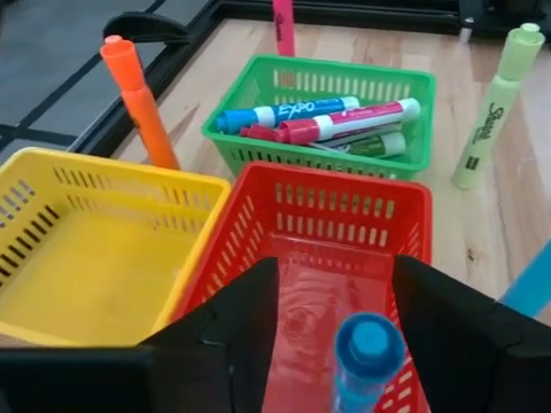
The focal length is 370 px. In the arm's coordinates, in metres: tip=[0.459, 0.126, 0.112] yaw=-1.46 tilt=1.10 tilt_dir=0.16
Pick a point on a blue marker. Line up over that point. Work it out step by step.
Blue marker: pixel (366, 343)
Spot straight below the gripper: (344, 397)
Offset right in the image ≈ 0.006 m
Offset up in the image ≈ -0.022 m (measured in the arm's xy plane; from this camera angle, the point appears above the landing spot)
Image right, in the arm's axes = (cos(yaw), sin(yaw)) = (cos(-1.46), sin(-1.46)) = (0.111, -0.994)
Image up, in the arm's axes = (-sin(yaw), cos(yaw)) = (0.994, 0.111)
Move = offset right · image right + offset up · image up = 0.006 · (0.111, -0.994) + (-0.022) · (0.994, 0.111) = (-0.021, -0.008) m
Target = tip + move = (0.459, 0.126) + (-0.021, -0.008) = (0.438, 0.118) m
Length of the move = √((-0.021)² + (-0.008)²) = 0.022 m
Lined up before the move (within 0.02 m)? 0.022 ≥ 0.02, so no
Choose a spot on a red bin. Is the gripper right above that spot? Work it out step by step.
Red bin: pixel (350, 201)
Spot straight below the gripper: (344, 397)
Offset right in the image ≈ 0.011 m
Offset up in the image ≈ 0.101 m
Image right, in the arm's axes = (cos(yaw), sin(yaw)) = (cos(-1.46), sin(-1.46)) = (0.111, -0.994)
Image up, in the arm's axes = (-sin(yaw), cos(yaw)) = (0.994, 0.111)
Move = offset right · image right + offset up · image up = 0.011 · (0.111, -0.994) + 0.101 · (0.994, 0.111) = (0.102, 0.000) m
Target = tip + move = (0.459, 0.126) + (0.102, 0.000) = (0.561, 0.126) m
Length of the move = √(0.102² + 0.000²) = 0.102 m
Lined up (within 0.02 m)? 0.102 ≥ 0.02, so no
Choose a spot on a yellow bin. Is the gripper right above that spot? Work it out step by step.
Yellow bin: pixel (51, 252)
Spot straight below the gripper: (344, 397)
Offset right in the image ≈ -0.196 m
Offset up in the image ≈ 0.090 m
Image right, in the arm's axes = (cos(yaw), sin(yaw)) = (cos(-1.46), sin(-1.46)) = (0.111, -0.994)
Image up, in the arm's axes = (-sin(yaw), cos(yaw)) = (0.994, 0.111)
Move = offset right · image right + offset up · image up = -0.196 · (0.111, -0.994) + 0.090 · (0.994, 0.111) = (0.068, 0.205) m
Target = tip + move = (0.459, 0.126) + (0.068, 0.205) = (0.527, 0.331) m
Length of the move = √(0.068² + 0.205²) = 0.216 m
Lined up (within 0.02 m)? 0.216 ≥ 0.02, so no
